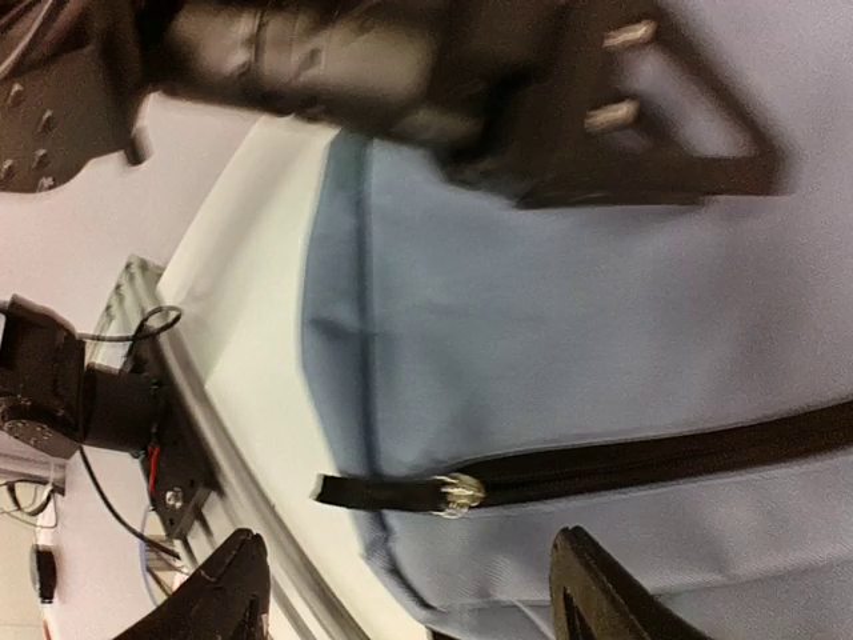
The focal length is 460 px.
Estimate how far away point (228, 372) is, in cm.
30.9
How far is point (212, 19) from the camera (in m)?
0.106
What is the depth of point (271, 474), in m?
0.256
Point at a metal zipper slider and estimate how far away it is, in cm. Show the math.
Position in the image: (463, 492)
Endpoints: (444, 495), (484, 498)
Apparent size = √((484 - 444)² + (498 - 495)²) = 40 px
True size ≈ 1.6 cm
Depth = focal length × true size / apparent size = 460 × 1.6 / 40 = 18.4 cm
